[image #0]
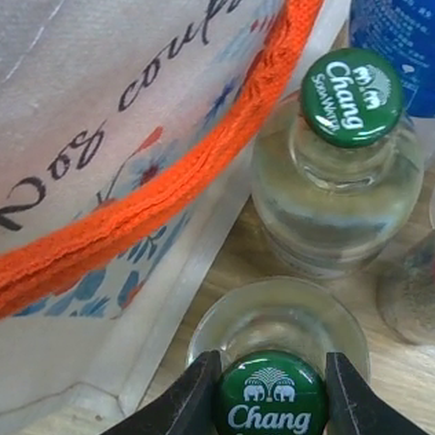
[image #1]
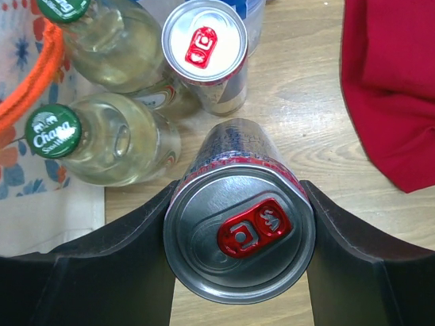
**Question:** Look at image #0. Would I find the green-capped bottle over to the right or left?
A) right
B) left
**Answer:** A

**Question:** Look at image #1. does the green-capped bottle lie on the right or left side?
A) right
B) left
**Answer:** B

